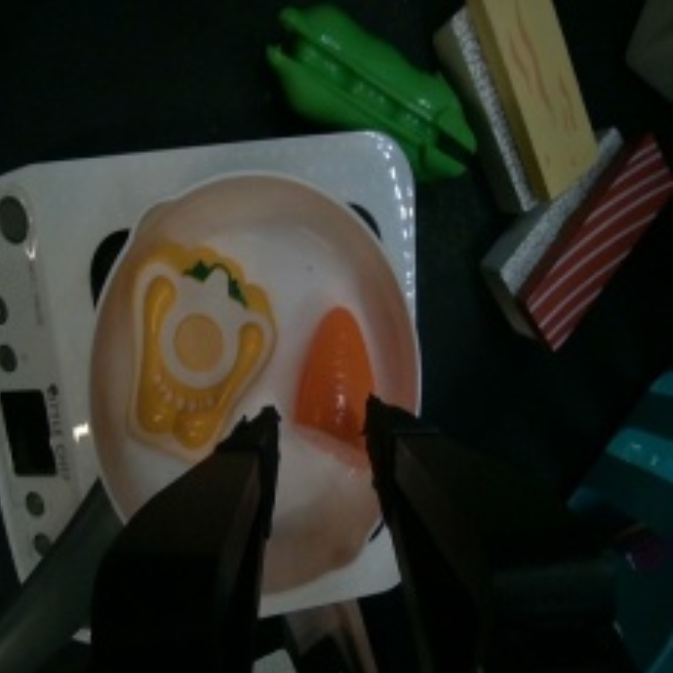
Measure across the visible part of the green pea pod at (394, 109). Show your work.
Actual span ≈ 7.9 cm
Edge pixels: (287, 41), (465, 154)
Apparent span = √((465 − 287)² + (154 − 41)²) = 211 px
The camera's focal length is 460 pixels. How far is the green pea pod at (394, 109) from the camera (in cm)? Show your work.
Depth = focal length × actual span / apparent span = 460 × 7.9 / 211 = 17.2 cm
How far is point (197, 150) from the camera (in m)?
0.17
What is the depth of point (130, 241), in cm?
15.2
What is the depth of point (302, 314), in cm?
17.9
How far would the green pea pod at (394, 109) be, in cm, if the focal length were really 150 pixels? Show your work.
Depth = focal length × actual span / apparent span = 150 × 7.9 / 211 = 5.6 cm
